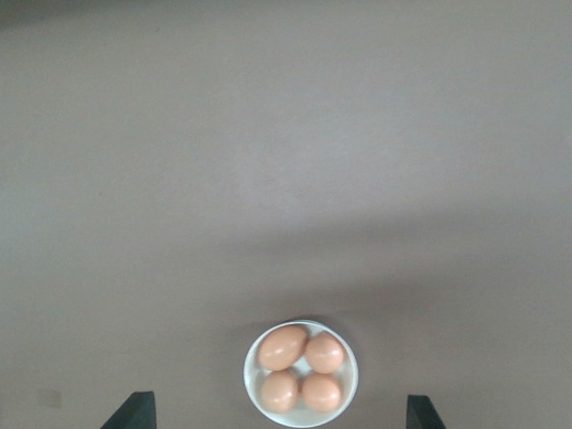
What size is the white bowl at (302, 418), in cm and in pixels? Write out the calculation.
Real size ≈ 12.3 cm
Edges: (244, 373), (357, 373)
Size in pixels = 357 − 244 = 113 px
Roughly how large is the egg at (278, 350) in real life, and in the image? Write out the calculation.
Real size ≈ 6.0 cm
Edges: (263, 366), (302, 327)
Size in pixels = √((302 − 263)² + (366 − 327)²) = 55 px
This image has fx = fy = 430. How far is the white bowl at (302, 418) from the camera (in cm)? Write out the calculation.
Depth = focal length × real size / size in pixels = 430 × 12.3 / 113 = 46.8 cm
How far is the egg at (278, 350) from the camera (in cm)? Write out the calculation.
Depth = focal length × real size / size in pixels = 430 × 6.0 / 55 = 46.9 cm
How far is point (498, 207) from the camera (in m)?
0.46
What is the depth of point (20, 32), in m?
0.46
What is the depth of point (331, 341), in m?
0.45
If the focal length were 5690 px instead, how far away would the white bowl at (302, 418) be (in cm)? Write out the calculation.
Depth = focal length × real size / size in pixels = 5690 × 12.3 / 113 = 619.4 cm
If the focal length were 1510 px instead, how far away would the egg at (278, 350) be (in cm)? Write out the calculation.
Depth = focal length × real size / size in pixels = 1510 × 6.0 / 55 = 164.7 cm
